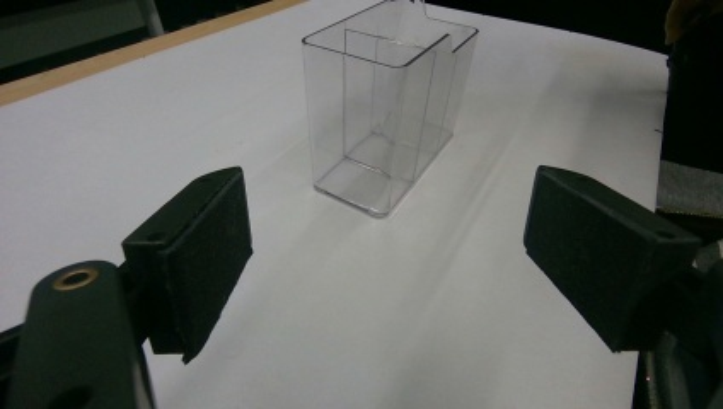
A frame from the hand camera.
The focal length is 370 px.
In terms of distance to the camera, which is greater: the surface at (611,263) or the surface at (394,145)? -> The surface at (394,145).
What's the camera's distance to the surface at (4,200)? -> 0.25 meters.
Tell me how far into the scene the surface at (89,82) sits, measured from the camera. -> 0.37 meters.
